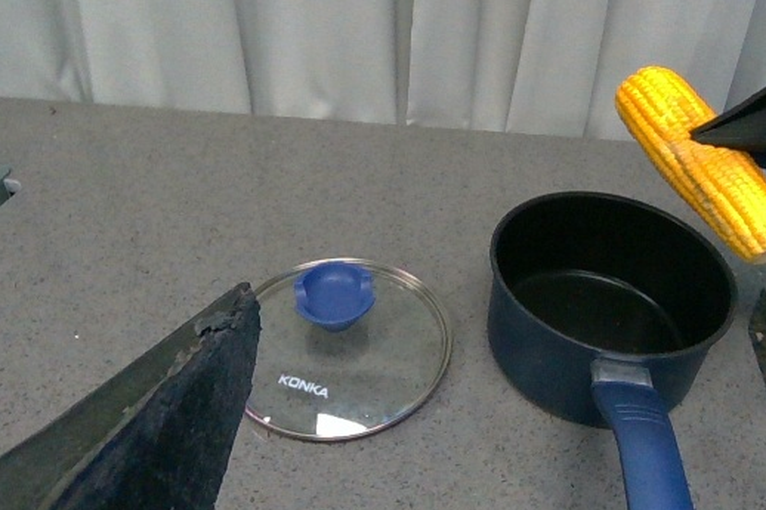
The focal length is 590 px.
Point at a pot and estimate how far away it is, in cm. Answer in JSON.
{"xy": [612, 302], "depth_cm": 48.9}
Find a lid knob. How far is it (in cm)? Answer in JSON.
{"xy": [336, 290], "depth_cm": 42.1}
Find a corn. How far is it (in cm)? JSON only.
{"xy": [720, 181], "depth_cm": 34.1}
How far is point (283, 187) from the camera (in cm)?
61.0
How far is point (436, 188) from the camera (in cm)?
62.9
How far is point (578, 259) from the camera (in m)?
0.505
